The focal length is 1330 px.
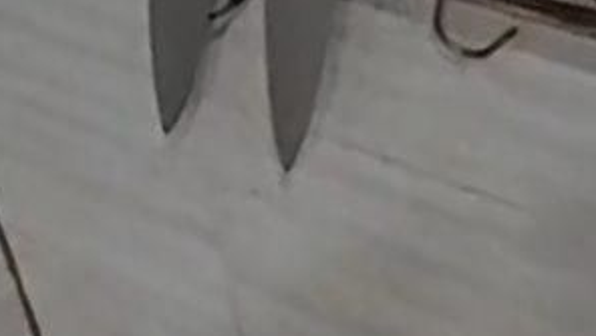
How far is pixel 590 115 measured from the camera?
47.4 cm

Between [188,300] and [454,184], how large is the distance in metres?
0.233

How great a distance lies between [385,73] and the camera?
1.723 ft

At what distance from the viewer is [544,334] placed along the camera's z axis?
0.567m

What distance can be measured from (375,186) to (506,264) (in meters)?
0.066

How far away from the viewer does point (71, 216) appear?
0.750 metres

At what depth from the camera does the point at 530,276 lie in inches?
21.67

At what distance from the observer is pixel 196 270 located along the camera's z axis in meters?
0.706

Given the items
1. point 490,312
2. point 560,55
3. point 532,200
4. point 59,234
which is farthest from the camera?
point 59,234

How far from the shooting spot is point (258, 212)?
25.33 inches

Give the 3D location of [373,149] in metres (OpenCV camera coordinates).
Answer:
(0.032, -0.008, 0.559)

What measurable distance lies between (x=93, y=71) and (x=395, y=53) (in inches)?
7.82

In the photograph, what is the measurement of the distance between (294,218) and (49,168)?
0.172 metres

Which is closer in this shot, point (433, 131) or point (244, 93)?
point (433, 131)

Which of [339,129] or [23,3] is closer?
[339,129]

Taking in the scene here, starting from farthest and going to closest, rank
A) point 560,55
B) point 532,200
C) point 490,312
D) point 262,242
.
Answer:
point 262,242 > point 490,312 > point 532,200 > point 560,55

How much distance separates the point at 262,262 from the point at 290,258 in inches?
0.92

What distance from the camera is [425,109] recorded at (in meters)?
0.523

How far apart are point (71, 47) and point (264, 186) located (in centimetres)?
12.1

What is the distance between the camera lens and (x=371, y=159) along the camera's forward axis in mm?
565

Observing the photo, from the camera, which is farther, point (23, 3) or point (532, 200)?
point (23, 3)

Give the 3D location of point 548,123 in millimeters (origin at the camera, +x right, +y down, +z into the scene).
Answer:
(93, -16, 491)

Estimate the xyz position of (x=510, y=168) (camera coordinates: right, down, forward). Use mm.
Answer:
(83, 0, 517)
